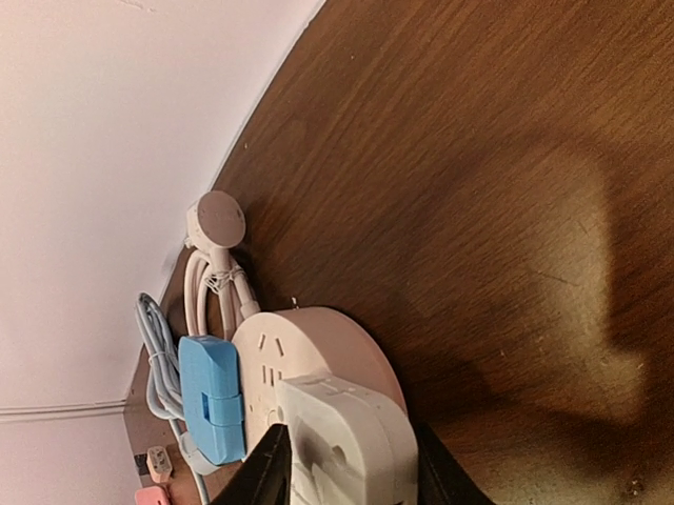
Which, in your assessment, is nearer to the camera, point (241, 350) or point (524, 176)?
point (524, 176)

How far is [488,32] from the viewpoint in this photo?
4.03 inches

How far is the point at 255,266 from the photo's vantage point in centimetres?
20.9

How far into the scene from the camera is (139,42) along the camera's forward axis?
6.82 inches

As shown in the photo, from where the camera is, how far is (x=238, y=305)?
19.3 cm

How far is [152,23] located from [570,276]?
0.807ft

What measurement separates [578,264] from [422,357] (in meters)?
0.06

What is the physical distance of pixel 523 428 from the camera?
91mm

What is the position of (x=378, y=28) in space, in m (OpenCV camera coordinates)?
(0.017, -0.101, 0.141)

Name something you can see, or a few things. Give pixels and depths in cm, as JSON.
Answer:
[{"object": "white plug", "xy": [341, 430], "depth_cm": 7.7}, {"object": "blue plug", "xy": [211, 396], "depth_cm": 14.9}, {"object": "socket", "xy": [317, 347], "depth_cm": 11.7}]

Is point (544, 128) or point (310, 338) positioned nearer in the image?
point (544, 128)

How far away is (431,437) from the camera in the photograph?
0.263 ft

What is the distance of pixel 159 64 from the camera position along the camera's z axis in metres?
0.19

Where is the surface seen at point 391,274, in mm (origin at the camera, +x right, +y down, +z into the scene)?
(19, 9, 134)

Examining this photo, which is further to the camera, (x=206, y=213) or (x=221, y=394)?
(x=206, y=213)

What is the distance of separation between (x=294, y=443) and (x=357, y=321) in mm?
60

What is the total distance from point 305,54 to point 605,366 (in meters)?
0.20

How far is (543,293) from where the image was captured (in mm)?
91
